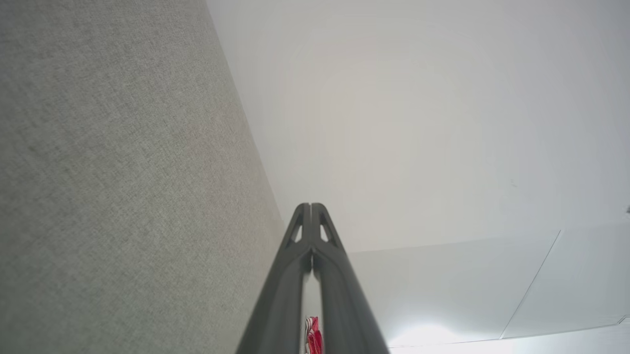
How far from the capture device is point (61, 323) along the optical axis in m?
0.118

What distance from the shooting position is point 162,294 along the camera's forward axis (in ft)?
0.590

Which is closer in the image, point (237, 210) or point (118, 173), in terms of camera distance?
point (118, 173)

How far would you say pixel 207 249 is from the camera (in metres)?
0.234

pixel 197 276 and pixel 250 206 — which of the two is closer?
pixel 197 276

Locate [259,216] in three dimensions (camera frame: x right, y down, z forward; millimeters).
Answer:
(-82, 70, 365)

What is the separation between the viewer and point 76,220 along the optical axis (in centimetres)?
13.2

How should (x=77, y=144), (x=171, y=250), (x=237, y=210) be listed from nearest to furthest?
(x=77, y=144) → (x=171, y=250) → (x=237, y=210)

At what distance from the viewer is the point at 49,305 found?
0.115 metres

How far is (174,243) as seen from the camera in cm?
19.7

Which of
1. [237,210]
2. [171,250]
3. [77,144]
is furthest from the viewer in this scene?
[237,210]

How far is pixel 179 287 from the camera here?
0.196m

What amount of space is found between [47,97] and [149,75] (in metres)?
0.084

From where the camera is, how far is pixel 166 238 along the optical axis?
190mm

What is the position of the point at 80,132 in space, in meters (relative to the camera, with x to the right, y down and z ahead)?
(-0.140, -0.023, 0.139)

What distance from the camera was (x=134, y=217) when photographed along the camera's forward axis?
6.57 inches

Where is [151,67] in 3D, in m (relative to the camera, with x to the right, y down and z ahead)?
(-0.137, -0.087, 0.201)

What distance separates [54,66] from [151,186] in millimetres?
94

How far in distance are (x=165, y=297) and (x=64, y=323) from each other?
0.220ft

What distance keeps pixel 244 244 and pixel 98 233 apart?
17.7 centimetres

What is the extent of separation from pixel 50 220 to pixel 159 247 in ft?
0.242

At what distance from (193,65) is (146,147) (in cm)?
12.7
